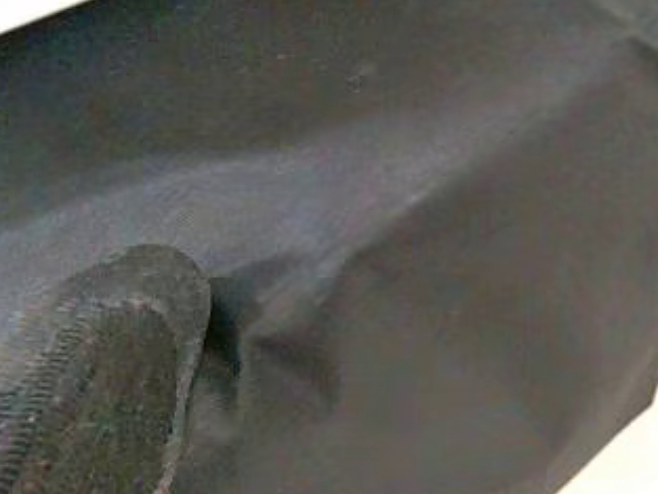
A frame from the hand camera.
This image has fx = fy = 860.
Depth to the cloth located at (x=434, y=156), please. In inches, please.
Approx. 5.5 inches

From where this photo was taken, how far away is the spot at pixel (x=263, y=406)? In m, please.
Approx. 0.111 metres

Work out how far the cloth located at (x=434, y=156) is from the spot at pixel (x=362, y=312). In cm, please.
Approx. 3.2 centimetres

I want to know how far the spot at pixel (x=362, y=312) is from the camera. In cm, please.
Approx. 12.3 centimetres

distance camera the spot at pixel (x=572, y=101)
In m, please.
Approx. 0.153 metres

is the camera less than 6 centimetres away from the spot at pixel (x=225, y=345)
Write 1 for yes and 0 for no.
0

